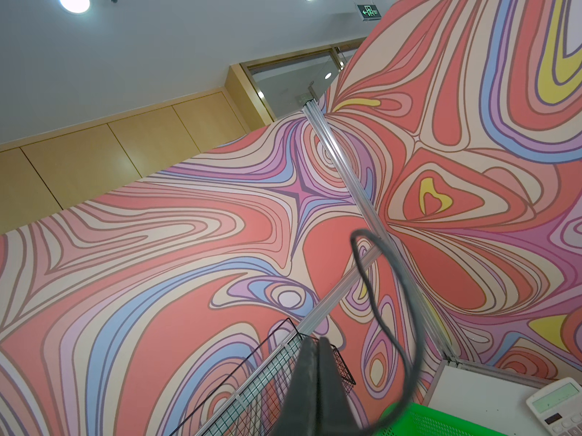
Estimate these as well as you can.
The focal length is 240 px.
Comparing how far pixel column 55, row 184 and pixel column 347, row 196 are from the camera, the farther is pixel column 55, row 184.
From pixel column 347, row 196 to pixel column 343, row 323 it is 372mm.
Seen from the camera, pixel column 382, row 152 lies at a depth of 673mm.
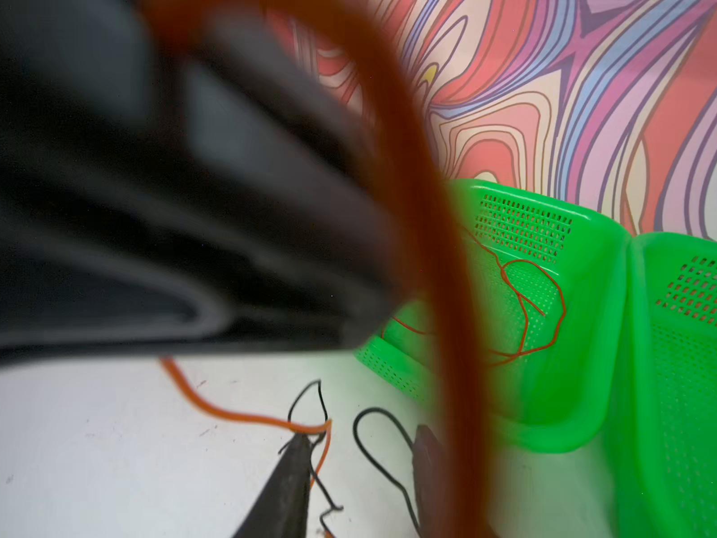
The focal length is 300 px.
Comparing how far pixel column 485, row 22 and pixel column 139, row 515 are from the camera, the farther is pixel column 485, row 22.
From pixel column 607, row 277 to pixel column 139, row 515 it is 499mm.
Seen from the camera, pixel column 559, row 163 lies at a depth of 454mm.
